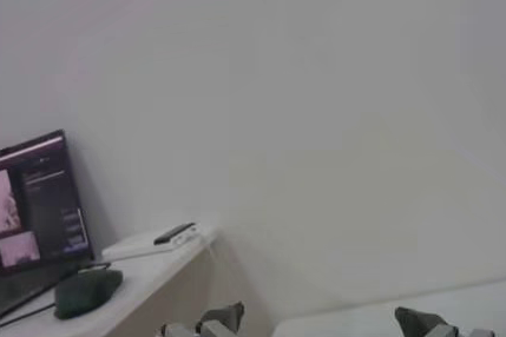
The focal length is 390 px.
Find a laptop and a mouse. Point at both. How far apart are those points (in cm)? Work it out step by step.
Laptop: pixel (6, 197), depth ≈ 75.5 cm
Mouse: pixel (85, 291), depth ≈ 46.0 cm
Gap in the image plane ≈ 35.0 cm
Depth gap = 75.5 − 46.0 = 29.5 cm
Total distance = √(gap in the image plane² + depth gap²) = √(35.0² + 29.5²) = 45.8 cm
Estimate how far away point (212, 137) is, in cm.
66.8
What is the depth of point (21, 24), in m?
0.68
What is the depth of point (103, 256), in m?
0.69
